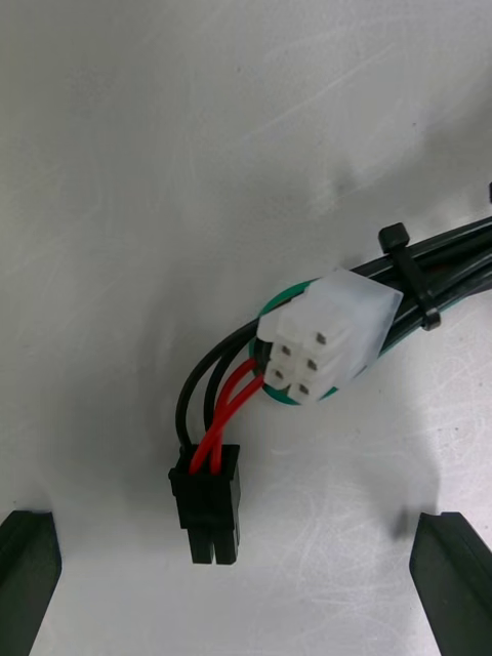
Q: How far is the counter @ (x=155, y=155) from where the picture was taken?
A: 7.7 centimetres.
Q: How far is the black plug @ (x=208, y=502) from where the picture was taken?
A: 8.8 centimetres.
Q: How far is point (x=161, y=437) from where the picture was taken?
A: 9.5 centimetres.
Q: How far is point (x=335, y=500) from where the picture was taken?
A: 10.4 centimetres.
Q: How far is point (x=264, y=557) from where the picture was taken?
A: 10.7 centimetres.
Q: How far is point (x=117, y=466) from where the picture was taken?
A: 9.6 centimetres.
